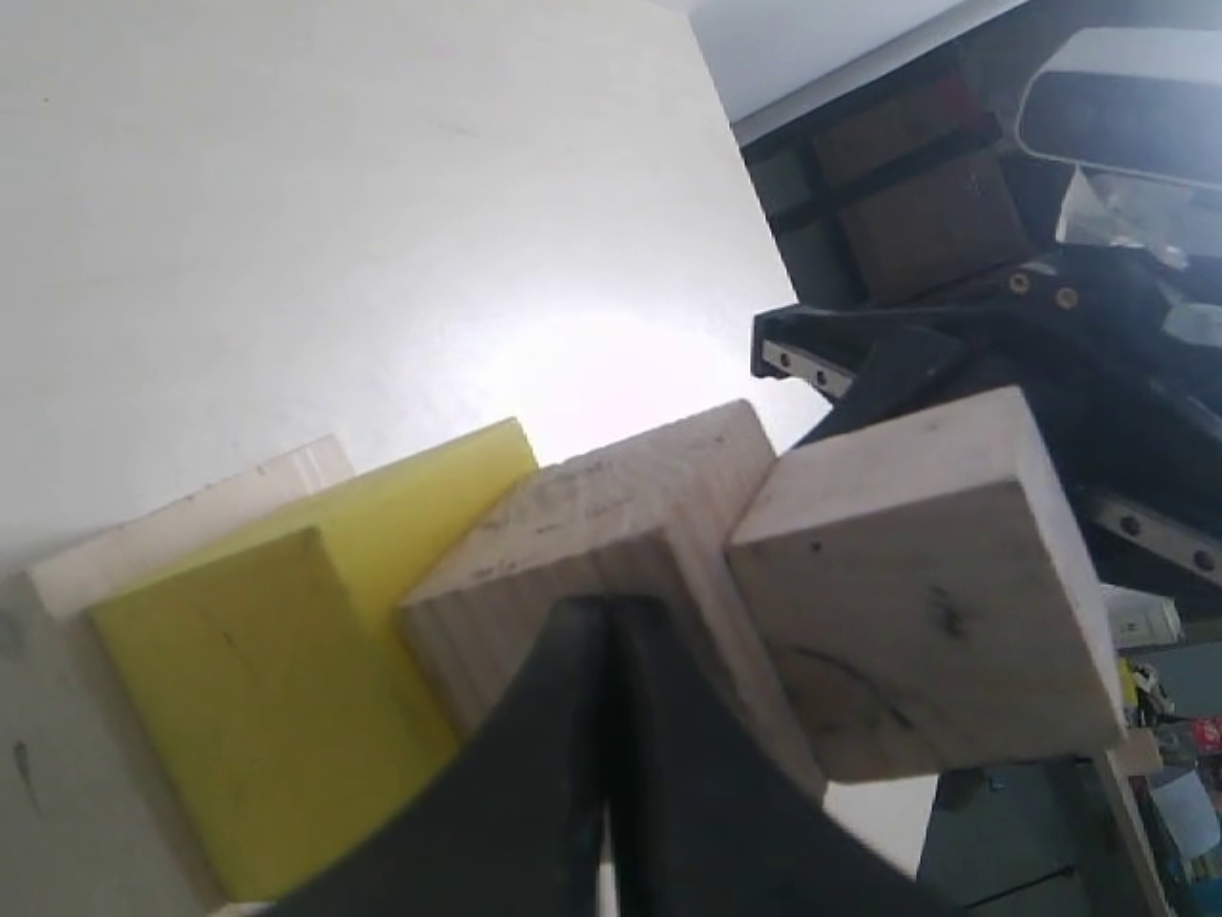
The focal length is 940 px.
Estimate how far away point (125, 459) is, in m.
0.269
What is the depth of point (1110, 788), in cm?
167.1
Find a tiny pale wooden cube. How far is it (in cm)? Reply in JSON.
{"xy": [913, 572], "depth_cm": 11.7}
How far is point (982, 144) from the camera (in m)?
2.470
